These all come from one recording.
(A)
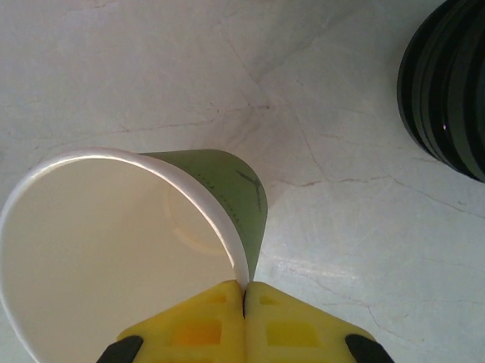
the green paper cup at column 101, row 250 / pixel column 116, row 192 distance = 27 mm.
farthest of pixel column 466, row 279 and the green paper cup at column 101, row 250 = Pixel column 466, row 279.
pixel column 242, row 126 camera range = 204 mm.
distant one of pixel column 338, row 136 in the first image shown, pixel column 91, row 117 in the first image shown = Pixel column 91, row 117 in the first image shown.
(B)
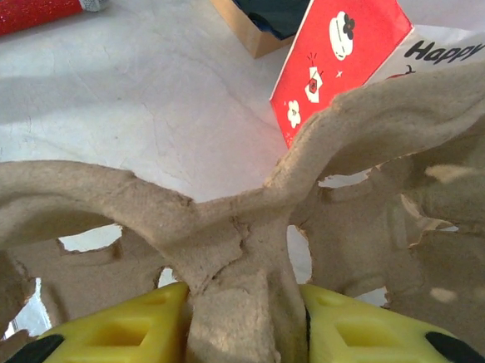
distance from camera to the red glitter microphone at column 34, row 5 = 443 mm.
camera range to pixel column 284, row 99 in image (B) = 444 mm.
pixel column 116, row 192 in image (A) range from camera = 145 mm.
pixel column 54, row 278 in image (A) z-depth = 124 mm.
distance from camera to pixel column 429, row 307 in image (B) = 127 mm.
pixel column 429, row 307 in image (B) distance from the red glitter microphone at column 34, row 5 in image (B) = 563 mm.
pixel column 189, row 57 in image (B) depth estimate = 497 mm.
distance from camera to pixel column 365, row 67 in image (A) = 183 mm.
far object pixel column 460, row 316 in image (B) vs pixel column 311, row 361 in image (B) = Pixel column 460, row 316 in image (B).
